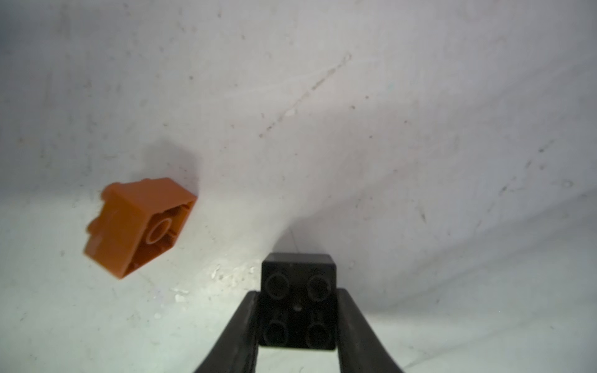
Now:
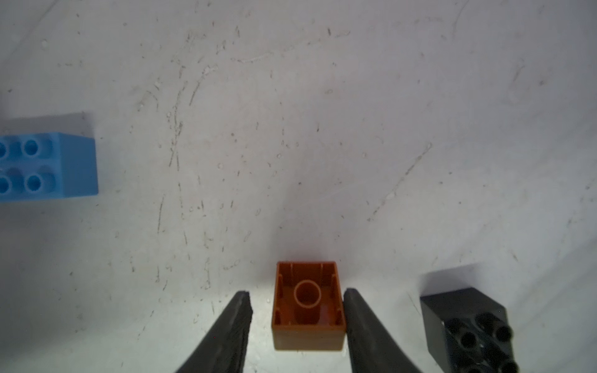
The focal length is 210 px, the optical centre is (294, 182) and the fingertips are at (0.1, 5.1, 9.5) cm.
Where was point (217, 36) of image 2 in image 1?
out of view
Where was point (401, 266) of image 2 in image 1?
[288, 197]
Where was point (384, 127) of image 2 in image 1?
[296, 24]
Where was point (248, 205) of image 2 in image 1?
[134, 93]
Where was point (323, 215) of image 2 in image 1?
[211, 120]
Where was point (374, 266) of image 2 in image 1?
[259, 190]
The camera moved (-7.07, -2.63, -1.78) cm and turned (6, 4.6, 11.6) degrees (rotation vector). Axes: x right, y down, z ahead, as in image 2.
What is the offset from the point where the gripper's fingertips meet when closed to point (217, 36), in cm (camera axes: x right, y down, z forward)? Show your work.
Same point in image 1: out of view, so can't triangulate
Depth ≈ 12.1 cm
Right of the camera ≈ -4.5 cm
Down from the camera ≈ -7.8 cm
From the fingertips = (right, down, depth) − fingertips = (-4.5, -7.8, 12.1) − (0.1, 5.1, 9.5) = (-4.6, -12.9, 2.6) cm
Between the fingers? no
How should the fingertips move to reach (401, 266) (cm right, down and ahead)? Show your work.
Same point in image 1: (288, 197)
Lens distortion: small
Without the rotation = (288, 197) rotated by (-6, -4.6, -11.6) degrees = (276, 222)
Disparity in x = 276 − 401 = -125 px
Pixels from centre = 276 − 294 = -18 px
Depth = (focal length × move right − pixels from centre × move ahead) / disparity = (210 × (-7.07) − (-18) × (-1.78)) / (-125) = (-1484.7 − 32.04) / (-125) = -1516.74 / (-125) = 12.1 cm
Right of the camera ≈ 6.2 cm
Down from the camera ≈ 4.6 cm
From the fingertips = (right, down, depth) − fingertips = (6.2, 4.6, 12.1) − (0.1, 5.1, 9.5) = (6.1, -0.5, 2.6) cm
Between the fingers? no
